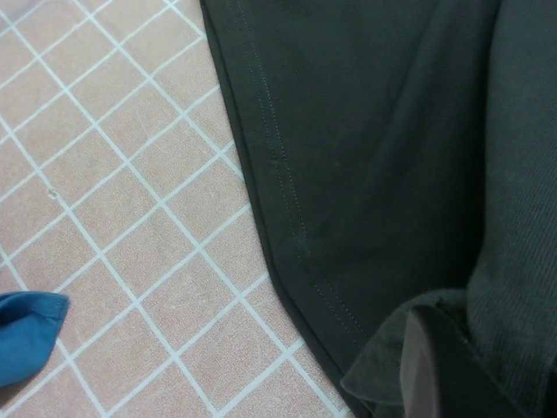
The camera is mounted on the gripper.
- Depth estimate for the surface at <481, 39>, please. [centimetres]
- Approx. 31.2 cm.
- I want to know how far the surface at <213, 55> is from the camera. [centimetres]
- Approx. 36.4 cm.
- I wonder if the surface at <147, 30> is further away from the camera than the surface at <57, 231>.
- Yes.
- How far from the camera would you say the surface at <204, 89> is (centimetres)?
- Approx. 35.6 cm.
